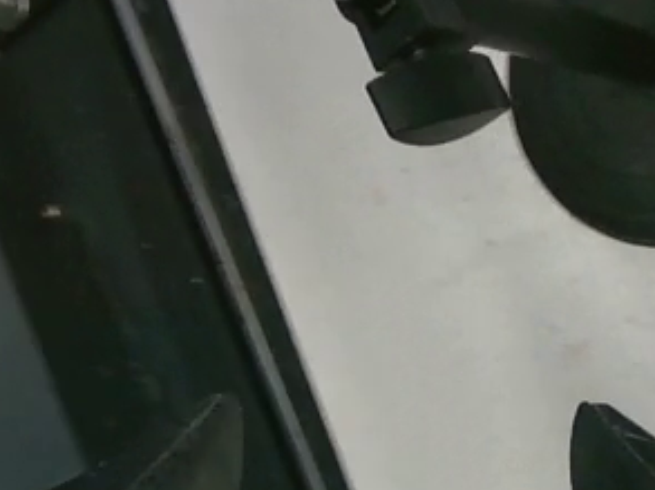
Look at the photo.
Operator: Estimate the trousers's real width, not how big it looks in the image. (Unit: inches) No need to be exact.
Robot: I don't see any trousers in this image.
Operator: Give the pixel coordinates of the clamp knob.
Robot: <432, 90>
